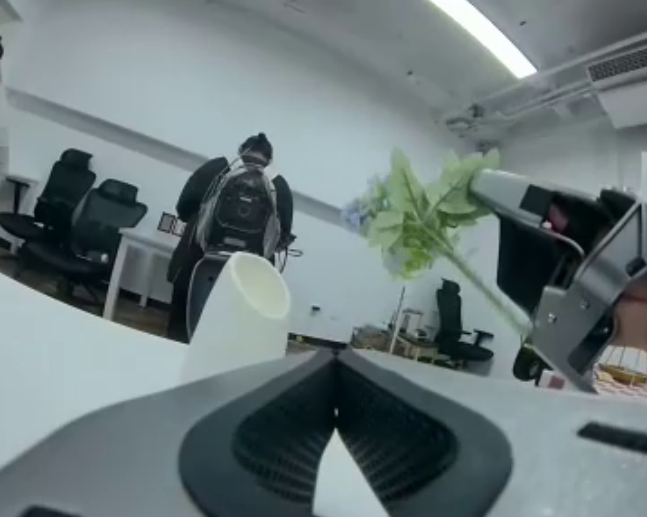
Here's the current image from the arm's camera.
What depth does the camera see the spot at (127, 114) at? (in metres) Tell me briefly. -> Seen from the camera, the spot at (127, 114) lies at a depth of 1.963 m.
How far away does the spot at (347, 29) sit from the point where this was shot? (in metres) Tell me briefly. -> The camera sees the spot at (347, 29) at a depth of 2.126 m.
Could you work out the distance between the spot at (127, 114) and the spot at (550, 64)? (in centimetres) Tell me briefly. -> The estimated distance from the spot at (550, 64) to the spot at (127, 114) is 408.7 cm.
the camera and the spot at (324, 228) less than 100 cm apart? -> Nope
